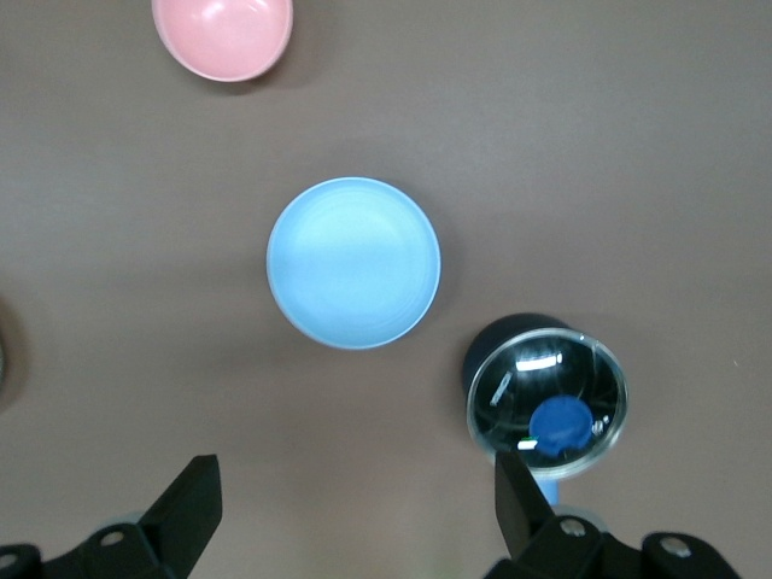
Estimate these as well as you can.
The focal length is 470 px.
Query: Fingertips to the blue plate at 355,262, what's the distance? Round it.
Result: That's about 41 cm.
